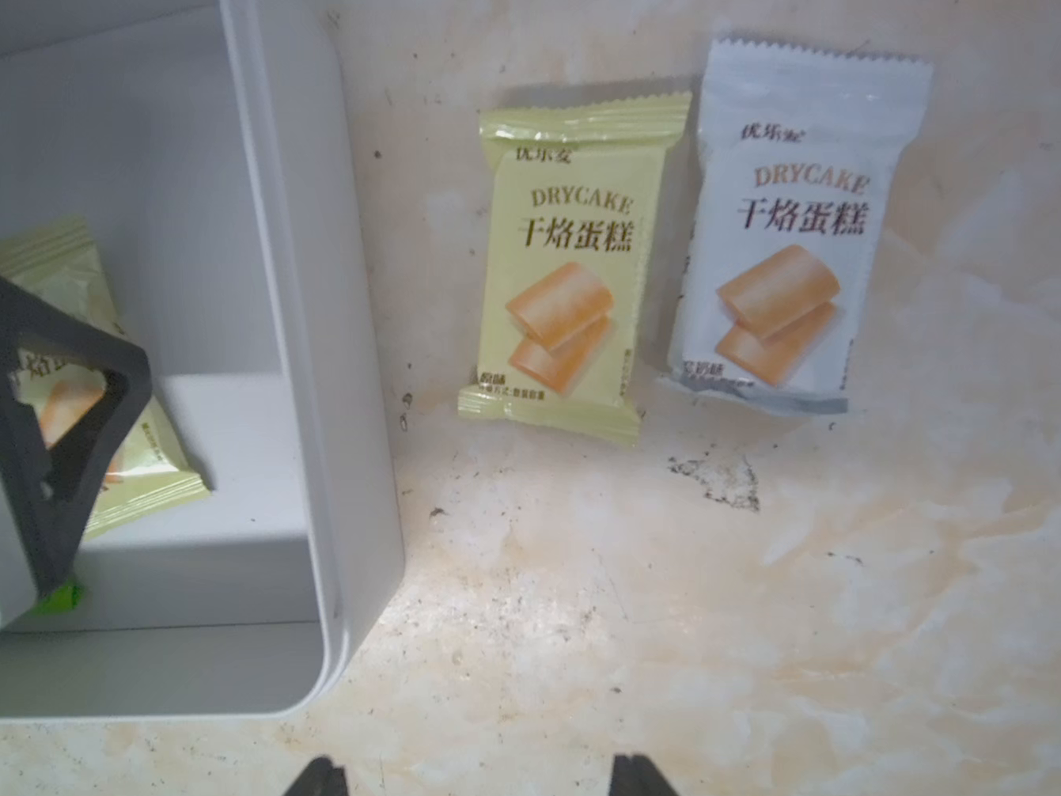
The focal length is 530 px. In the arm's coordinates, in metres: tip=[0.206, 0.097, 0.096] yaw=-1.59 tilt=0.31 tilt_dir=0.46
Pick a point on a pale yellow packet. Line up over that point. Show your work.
Pale yellow packet: at (570, 264)
Going straight down, the gripper lands at: (522, 565)
Error right in the image ≈ 0.012 m
Error up in the image ≈ 0.087 m
Image right, in the arm's axes = (cos(yaw), sin(yaw)) = (cos(-1.59), sin(-1.59)) = (-0.019, -1.000)
Image up, in the arm's axes = (-sin(yaw), cos(yaw)) = (1.000, -0.019)
Move = error right × image right + error up × image up = 0.012 × (-0.019, -1.000) + 0.087 × (1.000, -0.019) = (0.087, -0.014) m
New position = tip + move = (0.206, 0.097) + (0.087, -0.014) = (0.293, 0.083) m
Distance to move = √(0.087² + (-0.014)²) = 0.088 m
Lined up before moving (within 0.02 m)? 0.088 ≥ 0.02, so no
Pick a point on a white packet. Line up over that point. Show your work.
White packet: at (793, 232)
Going straight down, the gripper lands at: (522, 565)
Error right in the image ≈ 0.068 m
Error up in the image ≈ 0.094 m
Image right, in the arm's axes = (cos(yaw), sin(yaw)) = (cos(-1.59), sin(-1.59)) = (-0.019, -1.000)
Image up, in the arm's axes = (-sin(yaw), cos(yaw)) = (1.000, -0.019)
Move = error right × image right + error up × image up = 0.068 × (-0.019, -1.000) + 0.094 × (1.000, -0.019) = (0.093, -0.070) m
New position = tip + move = (0.206, 0.097) + (0.093, -0.070) = (0.299, 0.027) m
Distance to move = √(0.093² + (-0.070)²) = 0.116 m
Lined up before moving (within 0.02 m)? 0.116 ≥ 0.02, so no
